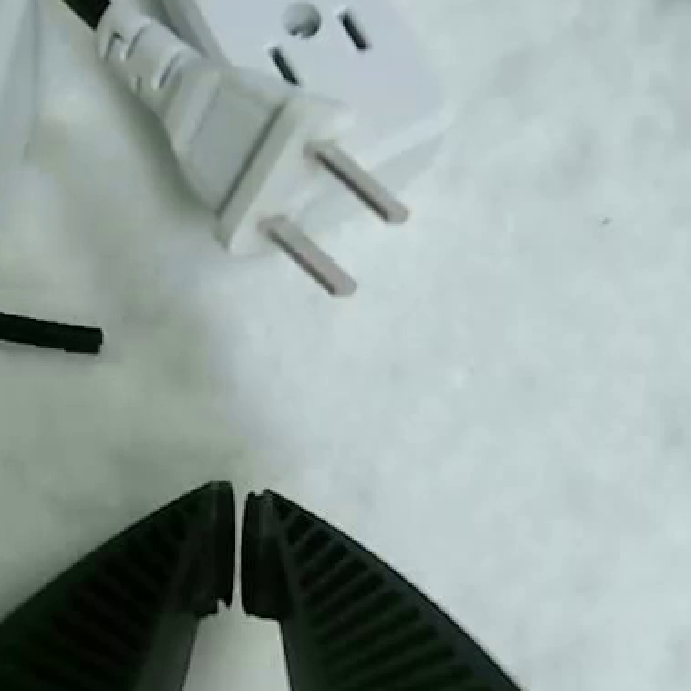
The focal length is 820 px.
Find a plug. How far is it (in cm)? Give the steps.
Position in the image: (256, 141)
Edge pixels: (213, 209), (273, 77)
Size in pixels = √((273 − 213)² + (209 − 77)²) = 145 px
Actual size ≈ 2.1 cm
Depth = focal length × actual size ÷ size in pixels = 820 × 2.1 ÷ 145 = 11.9 cm
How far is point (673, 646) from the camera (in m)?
0.13
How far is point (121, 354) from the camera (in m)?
0.14
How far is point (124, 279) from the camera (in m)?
0.14
